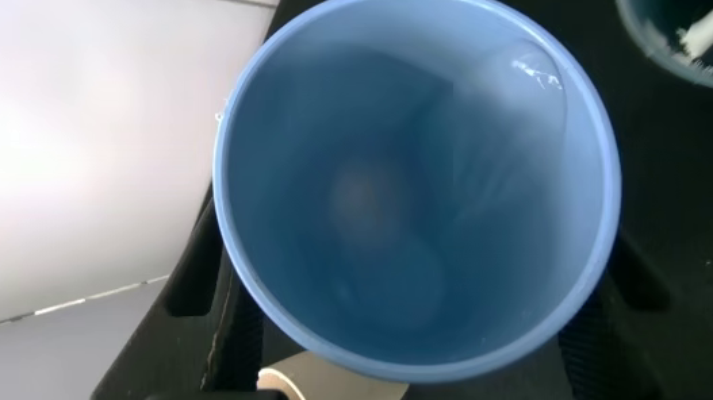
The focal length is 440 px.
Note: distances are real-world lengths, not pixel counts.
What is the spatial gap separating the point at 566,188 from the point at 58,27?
39.0 cm

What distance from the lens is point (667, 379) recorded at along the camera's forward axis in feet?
0.217

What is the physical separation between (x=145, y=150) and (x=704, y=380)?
488 mm

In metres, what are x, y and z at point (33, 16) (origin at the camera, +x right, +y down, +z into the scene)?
(-0.239, -0.136, 0.321)

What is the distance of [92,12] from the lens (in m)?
0.341

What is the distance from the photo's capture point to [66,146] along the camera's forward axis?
0.407 metres

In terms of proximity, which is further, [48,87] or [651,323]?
[48,87]

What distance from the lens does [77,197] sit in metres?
0.456

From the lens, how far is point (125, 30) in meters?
0.363

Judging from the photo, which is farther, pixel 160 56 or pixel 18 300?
pixel 18 300

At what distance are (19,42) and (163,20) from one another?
10.6 cm

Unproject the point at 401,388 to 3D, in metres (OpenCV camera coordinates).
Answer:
(0.035, 0.146, 0.336)

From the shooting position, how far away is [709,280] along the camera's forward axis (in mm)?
196

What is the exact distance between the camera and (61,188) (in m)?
0.437

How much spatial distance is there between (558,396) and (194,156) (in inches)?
16.80

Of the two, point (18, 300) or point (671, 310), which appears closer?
point (671, 310)

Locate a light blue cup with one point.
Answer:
(406, 175)

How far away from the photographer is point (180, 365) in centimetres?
7.0
